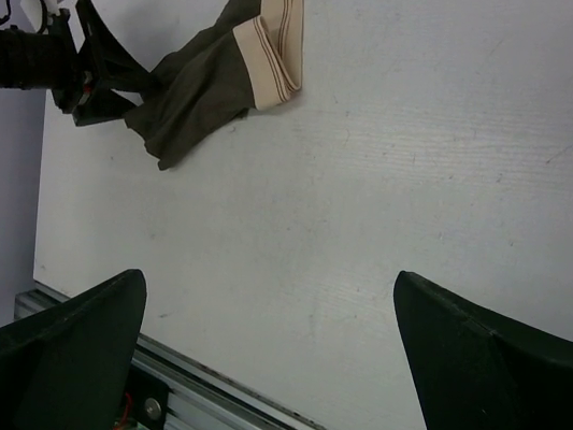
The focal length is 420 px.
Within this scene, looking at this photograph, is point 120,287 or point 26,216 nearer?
point 120,287

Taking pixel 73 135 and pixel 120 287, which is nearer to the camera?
pixel 120 287

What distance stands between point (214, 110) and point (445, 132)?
9.52 inches

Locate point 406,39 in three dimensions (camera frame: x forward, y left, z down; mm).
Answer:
(380, -106, -156)

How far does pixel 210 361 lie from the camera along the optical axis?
51.3cm

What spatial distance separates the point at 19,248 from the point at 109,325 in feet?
2.509

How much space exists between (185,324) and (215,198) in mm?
169

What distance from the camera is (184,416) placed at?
1.761 ft

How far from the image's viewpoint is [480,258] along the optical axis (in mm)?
358

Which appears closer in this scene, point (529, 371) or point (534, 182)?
point (529, 371)

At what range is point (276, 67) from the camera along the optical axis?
41.8 cm

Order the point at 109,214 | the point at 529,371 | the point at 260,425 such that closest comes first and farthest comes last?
the point at 529,371
the point at 260,425
the point at 109,214

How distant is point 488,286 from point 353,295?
0.121 meters

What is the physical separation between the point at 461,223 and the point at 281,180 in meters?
0.183

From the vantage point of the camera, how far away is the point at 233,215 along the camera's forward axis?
0.484 meters

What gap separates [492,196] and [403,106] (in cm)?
10.8

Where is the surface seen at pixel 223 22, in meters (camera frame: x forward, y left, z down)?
(0.459, 0.070, -0.210)

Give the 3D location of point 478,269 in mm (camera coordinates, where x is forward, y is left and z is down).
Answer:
(358, -161, 46)

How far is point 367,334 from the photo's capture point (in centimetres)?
41.0

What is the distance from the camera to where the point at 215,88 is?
0.456 meters

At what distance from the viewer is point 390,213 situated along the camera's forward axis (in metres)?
0.394

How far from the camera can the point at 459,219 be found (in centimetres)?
36.4

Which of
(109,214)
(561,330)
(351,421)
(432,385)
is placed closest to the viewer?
(432,385)
